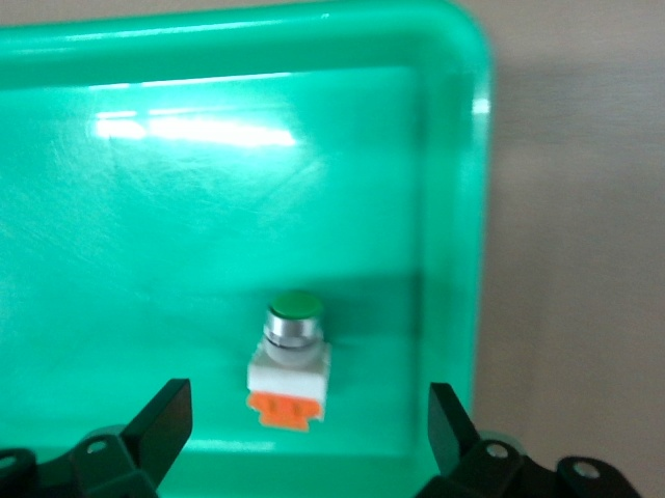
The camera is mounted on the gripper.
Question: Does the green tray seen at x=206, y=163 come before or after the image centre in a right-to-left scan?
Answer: after

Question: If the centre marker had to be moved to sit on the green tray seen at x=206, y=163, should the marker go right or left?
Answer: left

